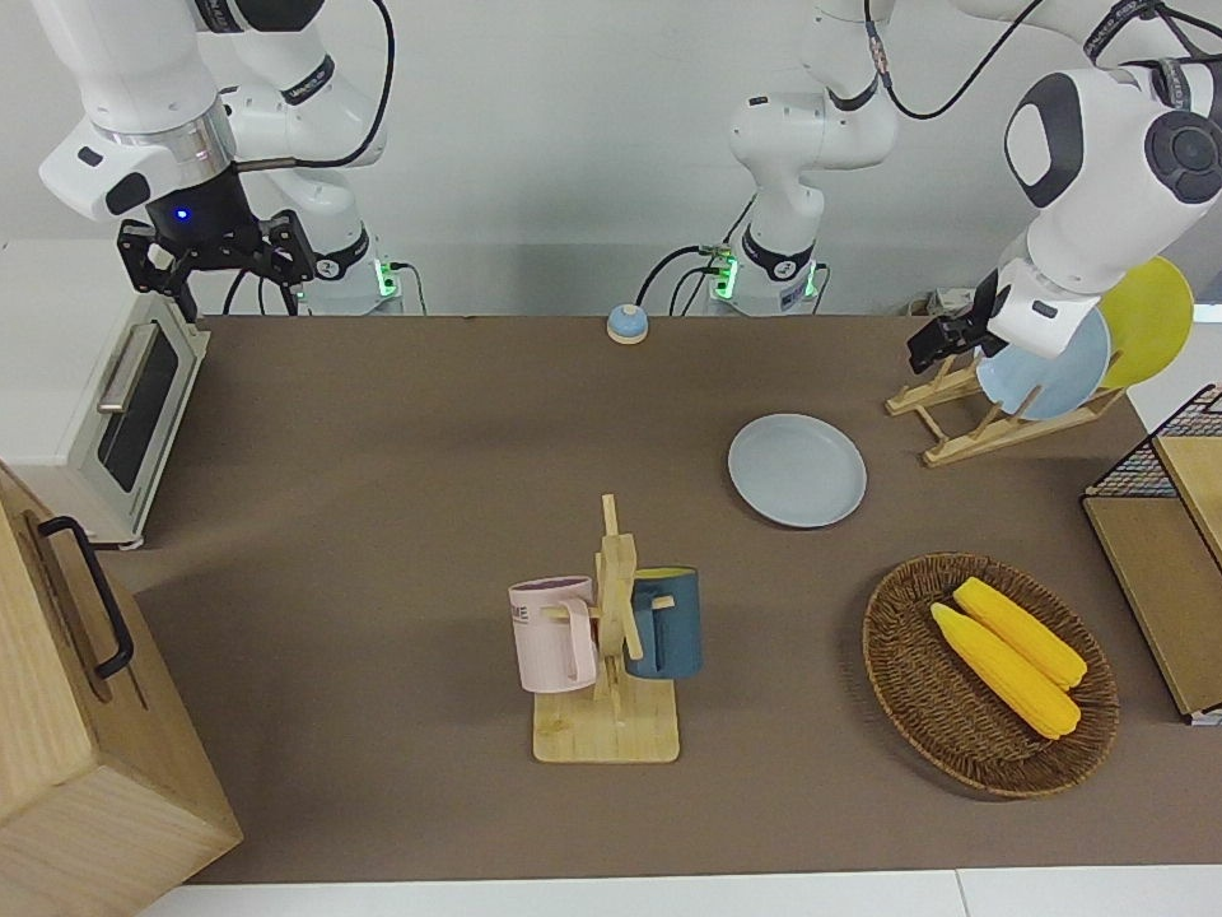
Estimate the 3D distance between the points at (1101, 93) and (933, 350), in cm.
26.5
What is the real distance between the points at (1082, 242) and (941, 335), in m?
0.17
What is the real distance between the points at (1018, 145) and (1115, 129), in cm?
8.2
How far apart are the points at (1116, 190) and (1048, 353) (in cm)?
15.2
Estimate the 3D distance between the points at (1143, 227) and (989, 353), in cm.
30.6
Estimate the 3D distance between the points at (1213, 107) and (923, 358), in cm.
30.2
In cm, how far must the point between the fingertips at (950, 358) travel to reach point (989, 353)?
4.5
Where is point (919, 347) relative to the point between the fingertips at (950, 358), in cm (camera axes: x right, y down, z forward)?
-6.2, -0.5, -5.9
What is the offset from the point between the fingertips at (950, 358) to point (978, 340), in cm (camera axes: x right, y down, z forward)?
-1.4, -0.7, -8.7
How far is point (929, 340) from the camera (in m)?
0.81
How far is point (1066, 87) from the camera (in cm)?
63.7
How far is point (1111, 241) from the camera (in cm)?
62.2
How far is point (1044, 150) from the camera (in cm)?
64.5
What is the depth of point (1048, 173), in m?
0.65
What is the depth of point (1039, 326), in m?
0.69
